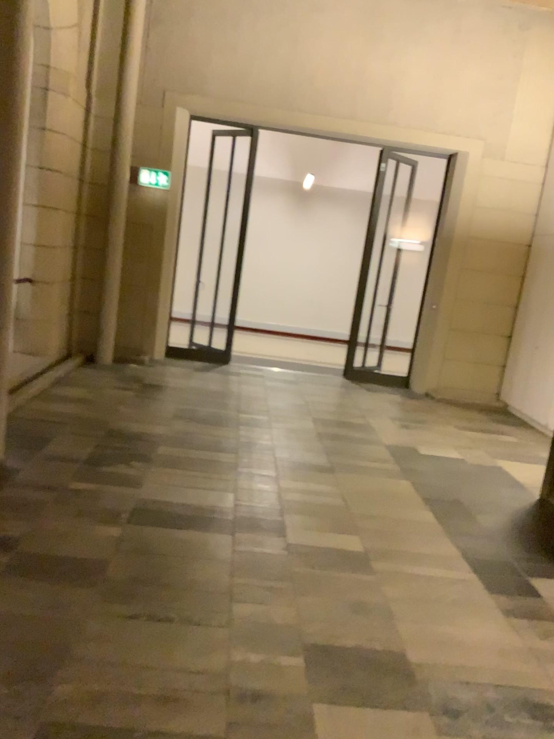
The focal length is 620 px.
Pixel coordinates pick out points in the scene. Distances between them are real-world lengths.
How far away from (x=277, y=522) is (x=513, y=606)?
1348 millimetres

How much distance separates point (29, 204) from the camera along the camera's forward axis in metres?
3.99

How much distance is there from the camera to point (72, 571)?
9.35ft

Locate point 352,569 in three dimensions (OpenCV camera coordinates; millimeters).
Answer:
(403, 1097, 3279)

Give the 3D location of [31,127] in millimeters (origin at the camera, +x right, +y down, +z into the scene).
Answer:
(-1546, -1483, 3918)

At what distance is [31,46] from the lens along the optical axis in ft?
12.2

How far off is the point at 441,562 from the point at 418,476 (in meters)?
1.37

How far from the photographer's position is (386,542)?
3.65m

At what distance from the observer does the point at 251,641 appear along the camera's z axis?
2553 mm

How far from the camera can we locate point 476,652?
271 cm

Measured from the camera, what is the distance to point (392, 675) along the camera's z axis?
2.48 m

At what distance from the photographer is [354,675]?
2.45m

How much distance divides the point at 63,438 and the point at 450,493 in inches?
113

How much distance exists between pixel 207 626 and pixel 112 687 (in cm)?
51

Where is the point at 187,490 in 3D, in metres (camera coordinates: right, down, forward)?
(-0.56, 0.83, 3.95)

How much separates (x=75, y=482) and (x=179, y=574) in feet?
3.97

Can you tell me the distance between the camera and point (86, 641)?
2.40 meters
